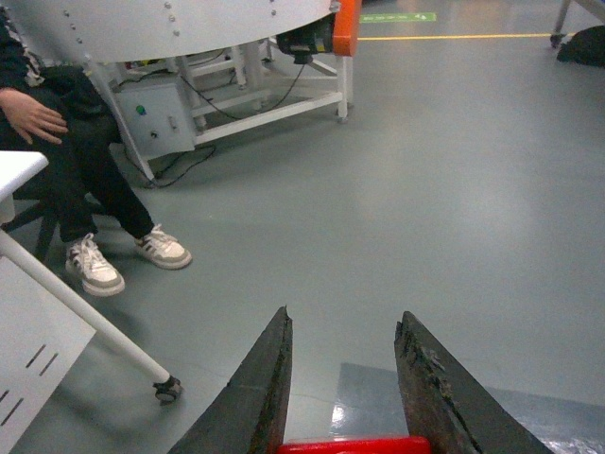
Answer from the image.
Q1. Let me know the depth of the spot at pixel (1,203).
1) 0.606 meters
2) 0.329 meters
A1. 1

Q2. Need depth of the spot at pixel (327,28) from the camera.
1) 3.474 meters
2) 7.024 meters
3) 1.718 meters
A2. 3

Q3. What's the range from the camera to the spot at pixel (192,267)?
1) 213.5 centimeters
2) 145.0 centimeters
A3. 2

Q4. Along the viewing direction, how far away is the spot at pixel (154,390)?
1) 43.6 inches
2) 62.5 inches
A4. 1

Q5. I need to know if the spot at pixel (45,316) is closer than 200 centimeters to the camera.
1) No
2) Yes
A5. 2

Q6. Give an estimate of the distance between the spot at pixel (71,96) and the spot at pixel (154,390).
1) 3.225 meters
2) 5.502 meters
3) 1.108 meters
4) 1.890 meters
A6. 3

